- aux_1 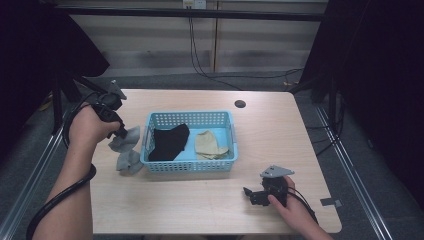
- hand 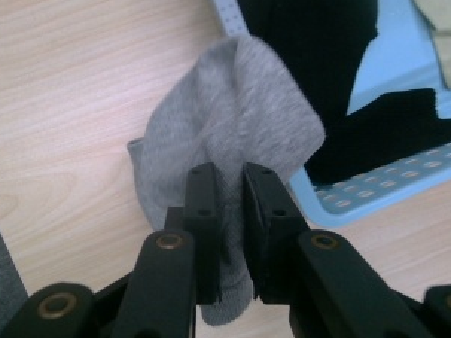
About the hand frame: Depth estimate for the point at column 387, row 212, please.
28.1 cm
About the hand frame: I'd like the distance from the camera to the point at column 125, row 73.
24.0 cm
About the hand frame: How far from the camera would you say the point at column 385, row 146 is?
24.3 cm
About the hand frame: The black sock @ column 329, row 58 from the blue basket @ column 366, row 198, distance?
11.7 cm
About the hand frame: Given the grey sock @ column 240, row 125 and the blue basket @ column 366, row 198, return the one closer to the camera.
the grey sock
